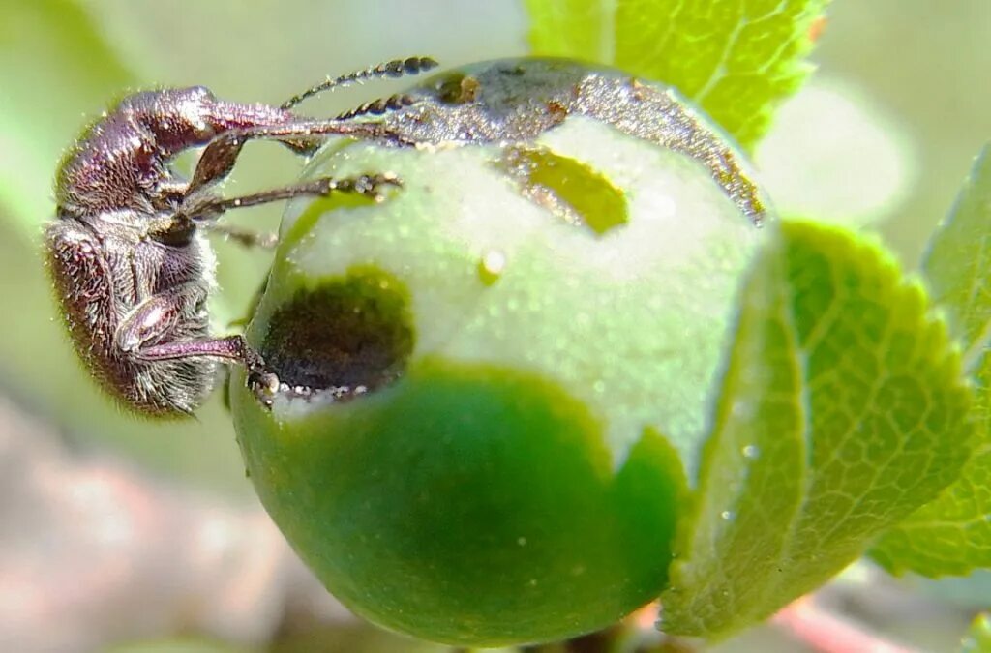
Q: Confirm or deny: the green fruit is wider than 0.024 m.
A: Nope.
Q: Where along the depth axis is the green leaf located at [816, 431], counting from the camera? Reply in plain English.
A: About 0.030 m.
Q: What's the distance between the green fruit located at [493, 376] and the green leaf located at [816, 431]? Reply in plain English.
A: About 0.006 m apart.
